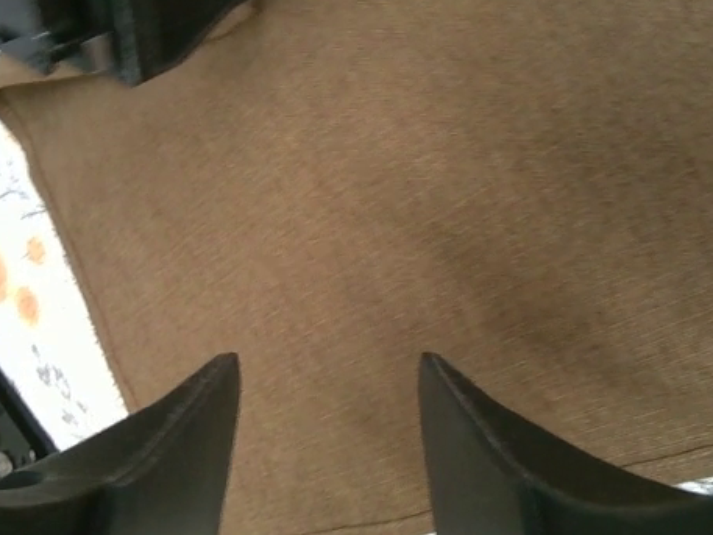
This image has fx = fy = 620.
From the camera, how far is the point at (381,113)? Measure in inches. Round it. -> 9in
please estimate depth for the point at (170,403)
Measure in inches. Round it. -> 4in
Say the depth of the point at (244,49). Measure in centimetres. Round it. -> 25cm
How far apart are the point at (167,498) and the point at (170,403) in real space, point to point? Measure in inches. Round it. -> 1in
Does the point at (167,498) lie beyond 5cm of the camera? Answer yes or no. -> Yes
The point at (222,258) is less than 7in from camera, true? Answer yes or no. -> No
